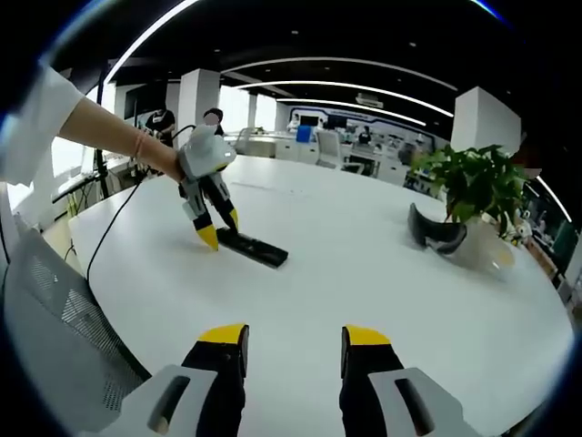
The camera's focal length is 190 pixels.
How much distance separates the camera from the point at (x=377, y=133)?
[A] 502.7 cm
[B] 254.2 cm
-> A
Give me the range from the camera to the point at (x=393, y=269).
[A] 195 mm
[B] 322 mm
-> B
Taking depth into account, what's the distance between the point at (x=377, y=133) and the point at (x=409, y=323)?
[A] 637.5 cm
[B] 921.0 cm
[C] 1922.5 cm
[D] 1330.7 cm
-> A
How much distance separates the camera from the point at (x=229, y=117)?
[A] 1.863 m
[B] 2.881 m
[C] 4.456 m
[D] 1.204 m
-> C
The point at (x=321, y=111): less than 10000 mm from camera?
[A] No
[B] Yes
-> B
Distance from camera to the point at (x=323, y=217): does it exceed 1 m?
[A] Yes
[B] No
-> B
